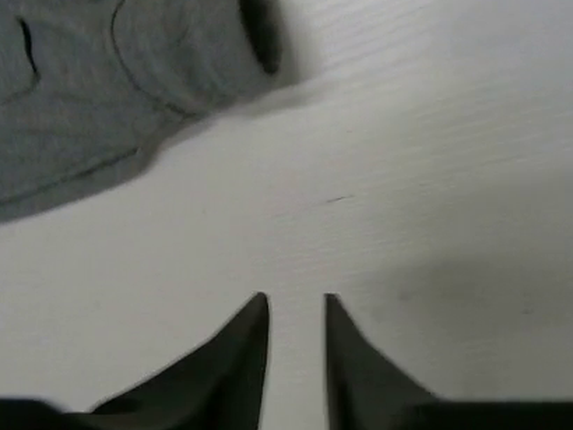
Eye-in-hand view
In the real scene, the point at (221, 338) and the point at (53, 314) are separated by 22cm, point to point.
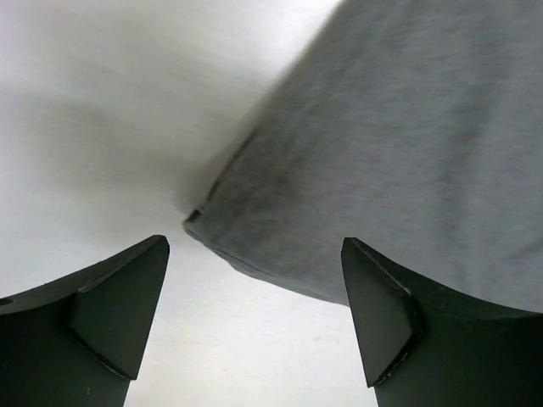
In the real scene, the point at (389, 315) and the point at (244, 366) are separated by 29cm, point to point.
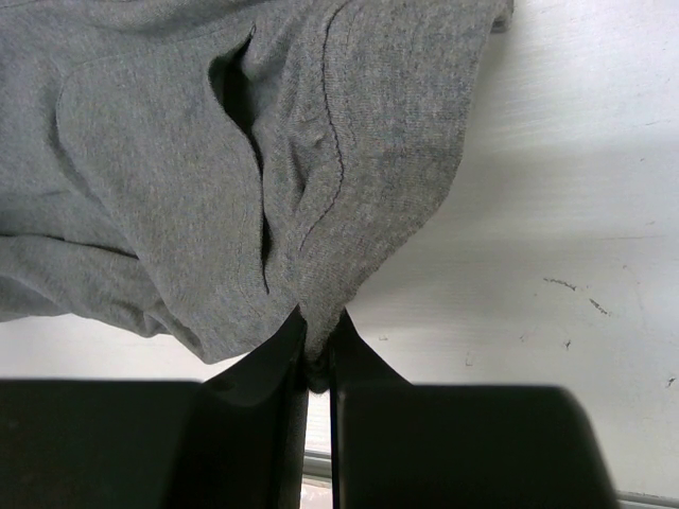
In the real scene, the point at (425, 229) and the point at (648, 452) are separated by 18cm, point to point.
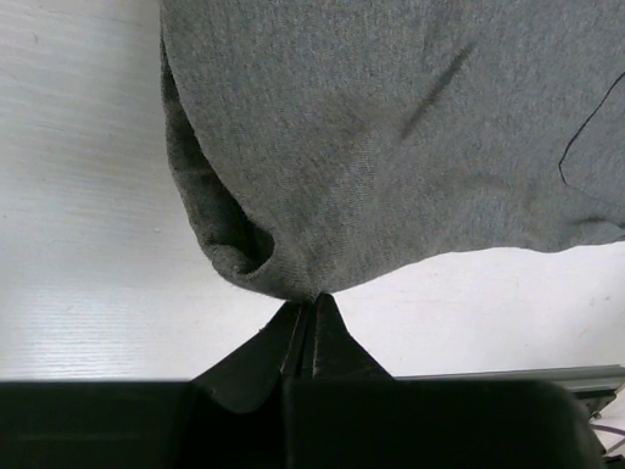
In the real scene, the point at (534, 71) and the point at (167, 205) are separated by 19cm, point to point.
